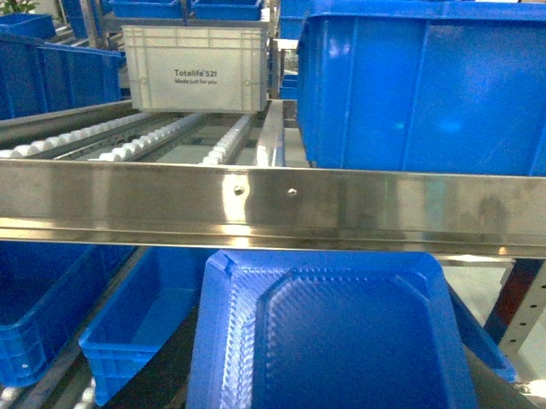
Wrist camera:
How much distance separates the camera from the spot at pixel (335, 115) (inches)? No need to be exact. 14 in
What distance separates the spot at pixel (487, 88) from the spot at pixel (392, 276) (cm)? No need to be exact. 34 cm
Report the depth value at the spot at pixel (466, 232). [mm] 379 mm
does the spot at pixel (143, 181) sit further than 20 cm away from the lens yes
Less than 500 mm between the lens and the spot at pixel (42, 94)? no
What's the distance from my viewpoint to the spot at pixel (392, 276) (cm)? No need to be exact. 7 cm
